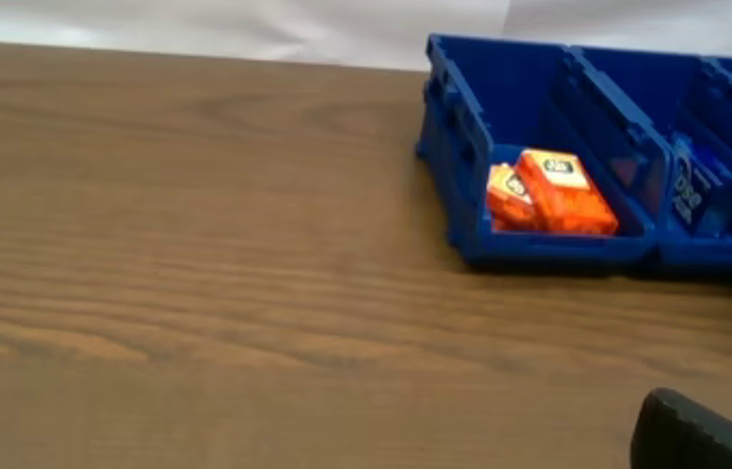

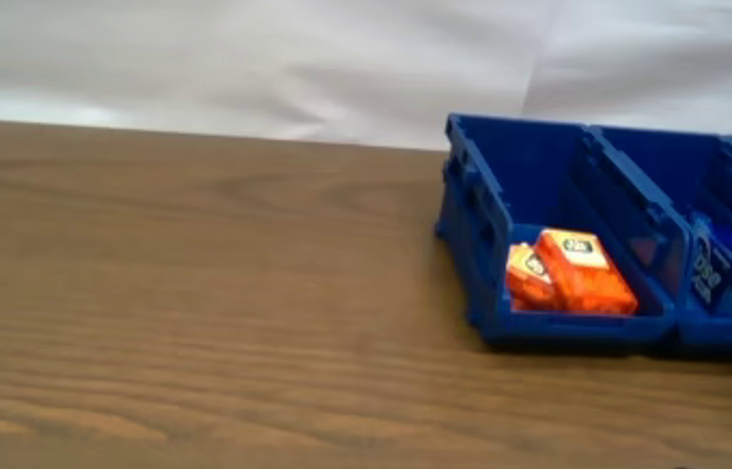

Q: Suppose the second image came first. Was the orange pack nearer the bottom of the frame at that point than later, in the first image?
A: Yes
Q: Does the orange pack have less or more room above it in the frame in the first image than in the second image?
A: Less
